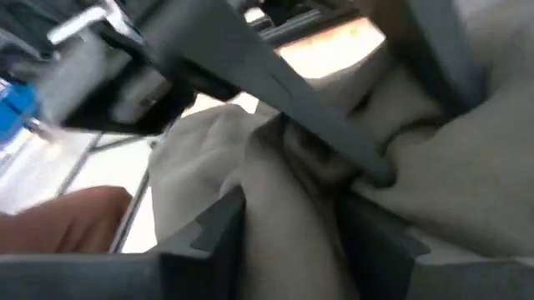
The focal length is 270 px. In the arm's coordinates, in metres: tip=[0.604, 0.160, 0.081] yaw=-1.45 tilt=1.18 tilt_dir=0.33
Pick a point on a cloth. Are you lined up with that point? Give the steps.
Cloth: at (284, 200)
Where the gripper would land if lowered straight down: (294, 197)
Offset right in the image ≈ 0.003 m
Offset up in the image ≈ -0.012 m
Image right, in the arm's axes = (cos(yaw), sin(yaw)) = (cos(-1.45), sin(-1.45)) = (0.121, -0.993)
Image up, in the arm's axes = (-sin(yaw), cos(yaw)) = (0.993, 0.121)
Move = offset right × image right + offset up × image up = 0.003 × (0.121, -0.993) + (-0.012) × (0.993, 0.121) = (-0.012, -0.004) m
Target = tip + move = (0.604, 0.160) + (-0.012, -0.004) = (0.592, 0.156) m
Distance to move = √((-0.012)² + (-0.004)²) = 0.013 m
Lined up (within 0.02 m)? 0.013 < 0.02, so yes
